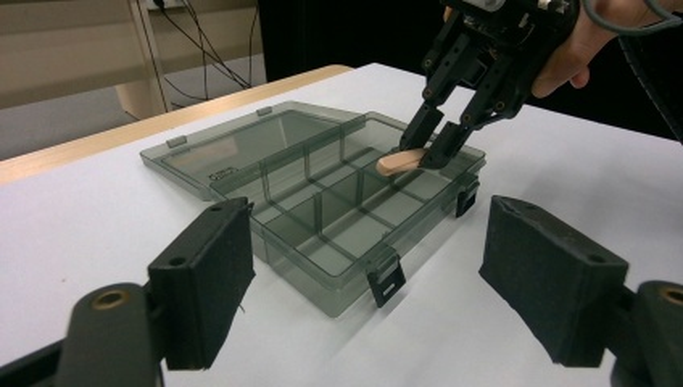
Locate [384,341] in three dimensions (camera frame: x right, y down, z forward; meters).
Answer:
(0.025, 0.087, 0.207)

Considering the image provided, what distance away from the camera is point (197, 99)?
2107 millimetres

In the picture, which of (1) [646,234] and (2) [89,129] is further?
(2) [89,129]

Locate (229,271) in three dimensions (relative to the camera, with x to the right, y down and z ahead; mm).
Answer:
(-27, 18, 83)

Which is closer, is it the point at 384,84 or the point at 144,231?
the point at 144,231

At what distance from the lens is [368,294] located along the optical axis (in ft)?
0.770

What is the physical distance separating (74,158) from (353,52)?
3.288ft

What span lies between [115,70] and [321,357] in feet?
5.469

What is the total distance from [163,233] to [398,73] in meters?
0.479

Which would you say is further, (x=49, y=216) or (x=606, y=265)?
(x=49, y=216)

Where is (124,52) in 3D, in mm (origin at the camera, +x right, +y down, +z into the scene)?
(-897, -585, 1434)

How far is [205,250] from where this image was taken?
7.1 cm

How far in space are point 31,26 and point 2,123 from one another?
97.8cm

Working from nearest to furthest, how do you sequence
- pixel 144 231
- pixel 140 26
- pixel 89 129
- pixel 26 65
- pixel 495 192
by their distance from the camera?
1. pixel 144 231
2. pixel 495 192
3. pixel 26 65
4. pixel 140 26
5. pixel 89 129

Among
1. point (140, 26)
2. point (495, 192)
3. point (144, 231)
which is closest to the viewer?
point (144, 231)

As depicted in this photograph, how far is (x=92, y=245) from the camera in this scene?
260 millimetres

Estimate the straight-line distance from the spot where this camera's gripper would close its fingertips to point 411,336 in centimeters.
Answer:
12.9

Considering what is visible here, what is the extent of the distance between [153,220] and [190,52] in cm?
158.0

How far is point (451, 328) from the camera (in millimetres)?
217

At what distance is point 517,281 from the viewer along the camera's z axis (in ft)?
0.281

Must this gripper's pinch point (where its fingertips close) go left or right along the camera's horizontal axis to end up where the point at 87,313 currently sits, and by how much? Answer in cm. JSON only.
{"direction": "left", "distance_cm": 5.2}

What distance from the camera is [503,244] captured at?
9.1cm

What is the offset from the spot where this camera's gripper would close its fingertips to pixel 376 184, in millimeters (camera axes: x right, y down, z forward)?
(21, -16, 201)

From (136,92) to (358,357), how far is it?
1.983 m

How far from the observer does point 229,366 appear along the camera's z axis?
19.2 cm

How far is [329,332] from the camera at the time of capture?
0.692ft

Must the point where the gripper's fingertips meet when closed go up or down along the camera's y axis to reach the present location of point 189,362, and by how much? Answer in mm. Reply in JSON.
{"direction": "down", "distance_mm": 26}
